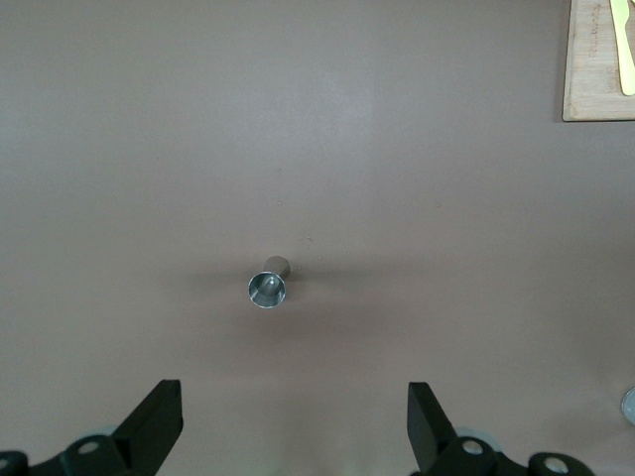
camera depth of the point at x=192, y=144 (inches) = 22
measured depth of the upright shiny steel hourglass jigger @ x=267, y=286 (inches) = 20
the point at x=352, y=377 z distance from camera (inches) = 25
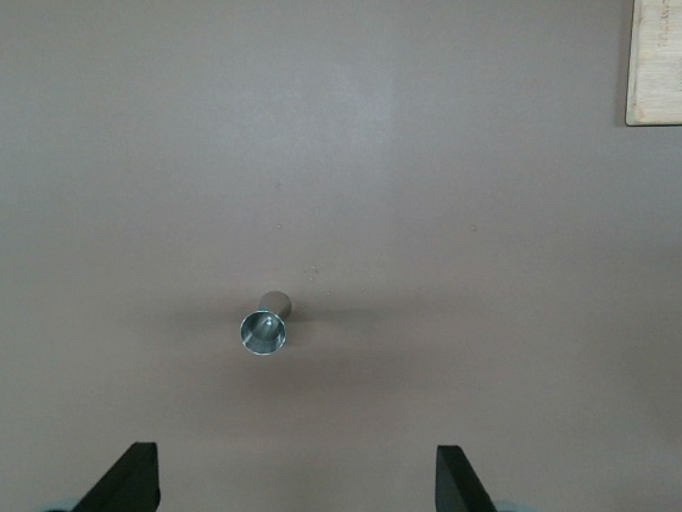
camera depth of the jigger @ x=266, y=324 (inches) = 20
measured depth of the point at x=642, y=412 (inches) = 25
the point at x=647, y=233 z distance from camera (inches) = 24
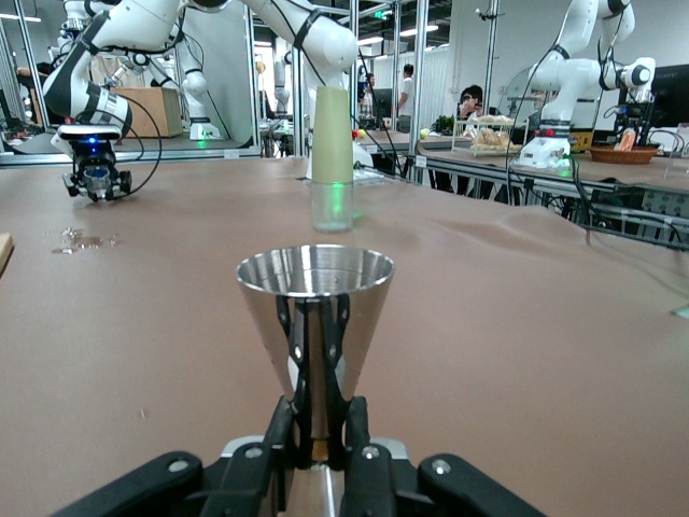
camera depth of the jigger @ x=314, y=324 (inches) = 4
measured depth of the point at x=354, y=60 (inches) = 41
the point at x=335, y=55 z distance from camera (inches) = 40
